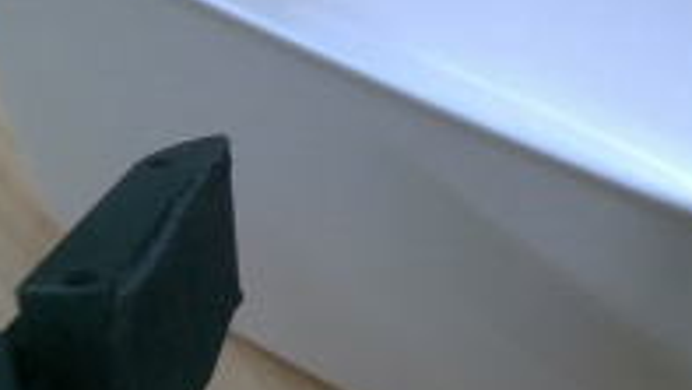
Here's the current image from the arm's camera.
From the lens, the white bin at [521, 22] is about 32.7 centimeters away.
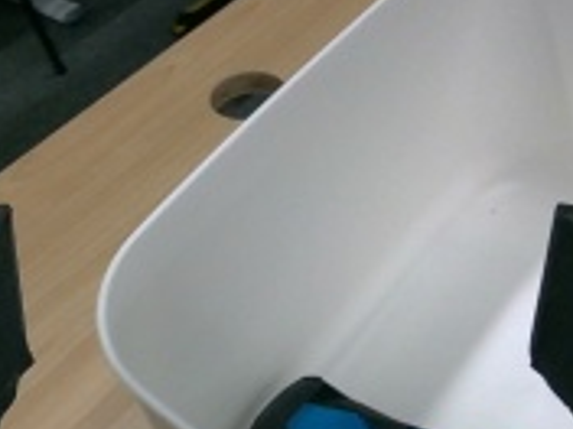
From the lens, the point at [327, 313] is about 29.9 centimeters away.
